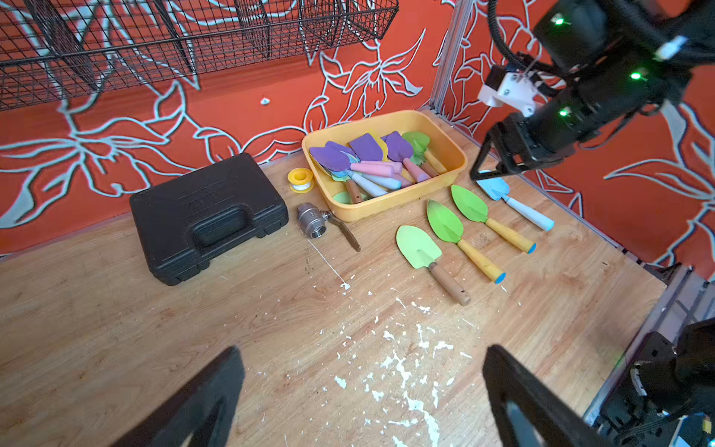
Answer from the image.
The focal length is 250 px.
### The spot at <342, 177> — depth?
58.7 cm.

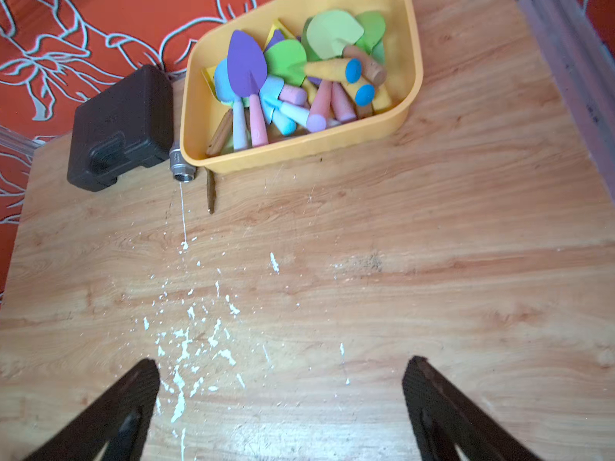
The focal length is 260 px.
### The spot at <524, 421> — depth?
26.9 cm.

